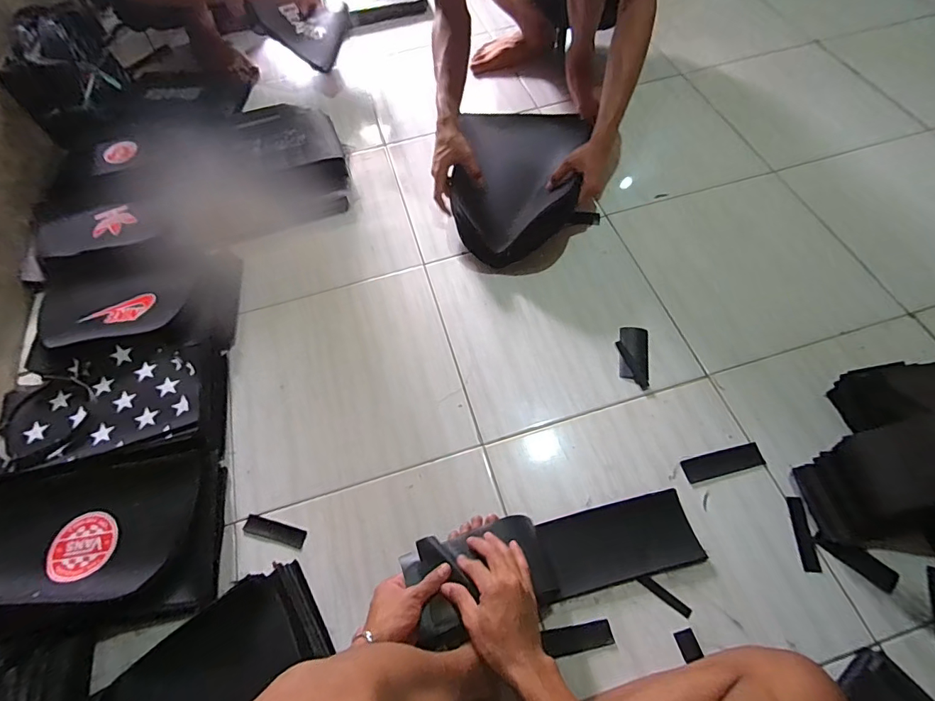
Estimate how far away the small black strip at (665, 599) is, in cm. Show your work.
Opposite edges: (641, 577), (690, 616)
Actual size ≈ 8.5 cm
Size in the image = √((690 − 641)² + (616 − 577)²) = 63 px
Focal length ≈ 460 px
Depth = focal length × actual size / size in the image = 460 × 8.5 / 63 = 62.1 cm
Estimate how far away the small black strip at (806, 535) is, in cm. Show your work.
Opposite edges: (793, 496), (813, 573)
Actual size ≈ 11.2 cm
Size in the image = √((813 − 793)² + (573 − 496)²) = 80 px
Depth = focal length × actual size / size in the image = 460 × 11.2 / 80 = 64.4 cm
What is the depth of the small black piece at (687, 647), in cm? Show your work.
Opposite edges: (680, 630), (695, 661)
Actual size ≈ 4.4 cm
Size in the image = √((695 − 680)² + (661 − 630)²) = 34 px
Depth = focal length × actual size / size in the image = 460 × 4.4 / 34 = 59.5 cm
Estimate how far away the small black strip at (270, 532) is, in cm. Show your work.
Opposite edges: (245, 522), (305, 541)
Actual size ≈ 9.6 cm
Size in the image = √((305 − 245)² + (541 − 522)²) = 63 px
Depth = focal length × actual size / size in the image = 460 × 9.6 / 63 = 70.1 cm
